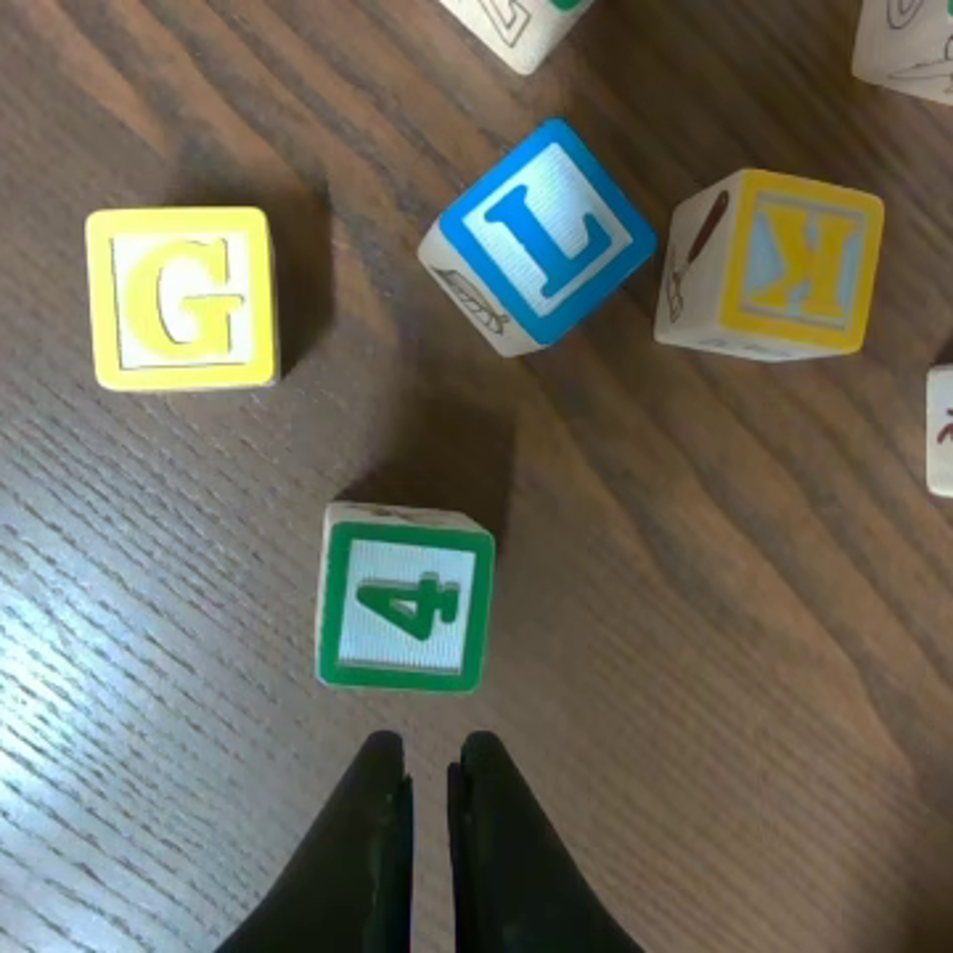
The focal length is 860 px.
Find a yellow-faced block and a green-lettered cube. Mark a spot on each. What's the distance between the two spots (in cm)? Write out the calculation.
Yellow-faced block: at (181, 260), depth: about 14.4 cm
Green-lettered cube: at (408, 557), depth: about 15.3 cm
Offset across the image: about 6.3 cm
Depth offset = 15.3 - 14.4 = 0.9 cm
Straight-line distance = sqrt(offset across the image^2 + depth offset^2) = sqrt(6.3^2 + 0.9^2) = 6.4 cm
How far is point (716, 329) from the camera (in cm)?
15.9
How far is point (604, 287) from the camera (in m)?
0.15
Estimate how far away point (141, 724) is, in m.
0.18
